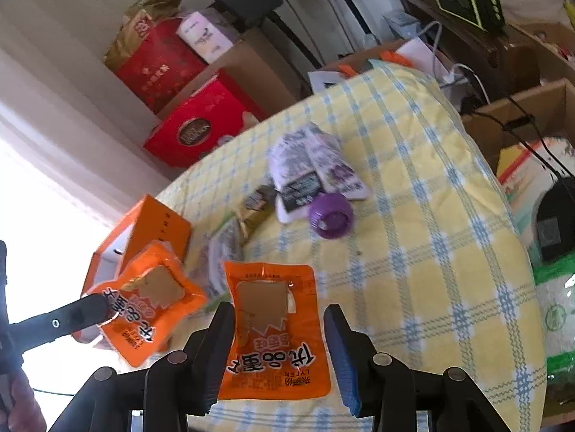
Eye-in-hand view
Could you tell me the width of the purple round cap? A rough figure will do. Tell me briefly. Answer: Probably around 3 centimeters.
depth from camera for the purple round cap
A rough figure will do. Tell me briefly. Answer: 16 centimeters.
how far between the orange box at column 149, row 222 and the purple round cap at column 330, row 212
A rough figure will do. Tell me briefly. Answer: Somewhere around 21 centimeters.
